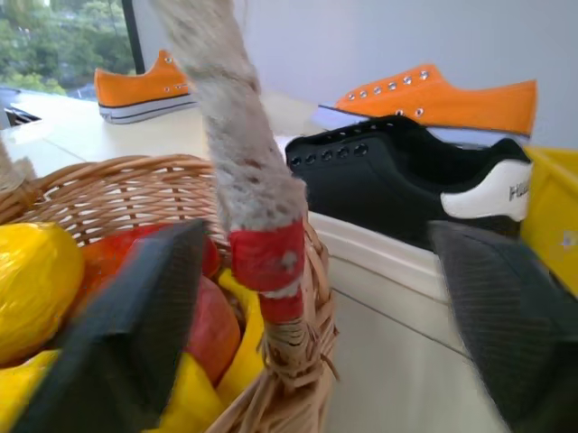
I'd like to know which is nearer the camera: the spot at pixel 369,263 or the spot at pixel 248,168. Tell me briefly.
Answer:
Should be the spot at pixel 248,168.
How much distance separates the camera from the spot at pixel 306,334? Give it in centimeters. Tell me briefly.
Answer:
Maybe 9.7 cm.
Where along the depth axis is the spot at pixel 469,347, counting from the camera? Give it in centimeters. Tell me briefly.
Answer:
About 8.2 cm from the camera.
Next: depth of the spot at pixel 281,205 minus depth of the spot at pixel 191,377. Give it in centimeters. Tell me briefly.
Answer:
Close to -5.6 cm.
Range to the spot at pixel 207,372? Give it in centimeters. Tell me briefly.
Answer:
Roughly 16.7 cm.
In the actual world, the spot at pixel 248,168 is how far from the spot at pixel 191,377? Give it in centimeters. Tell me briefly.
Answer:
Looks like 9.5 cm.
